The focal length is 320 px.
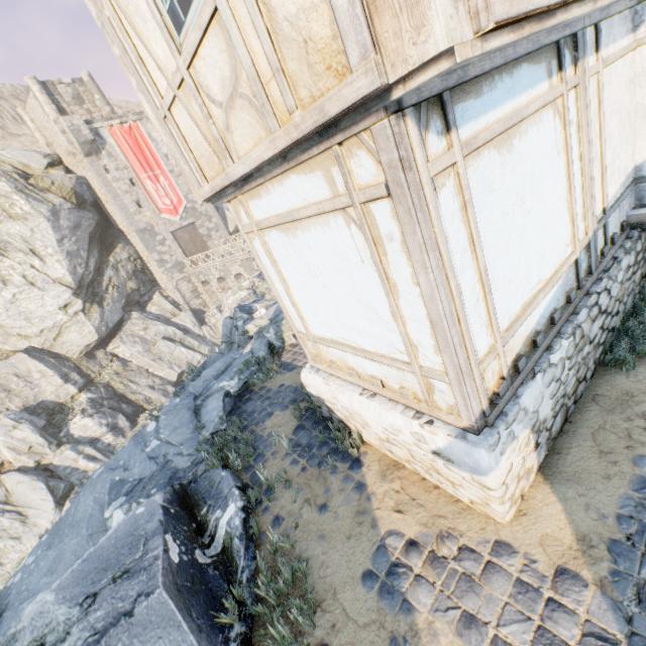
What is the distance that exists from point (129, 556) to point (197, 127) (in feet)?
15.0

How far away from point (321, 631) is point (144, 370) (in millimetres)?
29078

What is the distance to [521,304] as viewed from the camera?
132 inches

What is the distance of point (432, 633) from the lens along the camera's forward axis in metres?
2.85

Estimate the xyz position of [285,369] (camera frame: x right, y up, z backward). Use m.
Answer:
(-0.92, -1.15, -7.89)

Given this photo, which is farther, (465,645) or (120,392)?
(120,392)

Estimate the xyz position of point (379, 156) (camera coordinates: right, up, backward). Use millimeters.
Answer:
(379, 1125, -2188)

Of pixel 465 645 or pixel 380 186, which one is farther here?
pixel 465 645

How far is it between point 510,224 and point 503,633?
11.5 feet

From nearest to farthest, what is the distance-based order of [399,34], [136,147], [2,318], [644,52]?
[399,34]
[644,52]
[2,318]
[136,147]

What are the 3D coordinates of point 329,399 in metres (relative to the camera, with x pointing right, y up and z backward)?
(0.10, -1.21, -5.11)

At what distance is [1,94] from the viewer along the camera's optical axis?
2918 inches

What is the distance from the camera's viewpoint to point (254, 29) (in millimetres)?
2145

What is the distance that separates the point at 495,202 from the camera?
2820mm

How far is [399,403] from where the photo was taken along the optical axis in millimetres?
3967

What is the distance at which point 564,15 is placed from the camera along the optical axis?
2.04 metres

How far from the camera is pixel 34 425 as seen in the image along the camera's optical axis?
21.2 meters

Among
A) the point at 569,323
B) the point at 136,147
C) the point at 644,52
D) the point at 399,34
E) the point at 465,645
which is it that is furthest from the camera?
the point at 136,147

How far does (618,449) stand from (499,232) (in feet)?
9.05

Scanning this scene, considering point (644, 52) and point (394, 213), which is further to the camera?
point (644, 52)

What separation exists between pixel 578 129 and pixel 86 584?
694 cm

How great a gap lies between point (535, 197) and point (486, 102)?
118cm

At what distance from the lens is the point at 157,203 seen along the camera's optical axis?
101ft
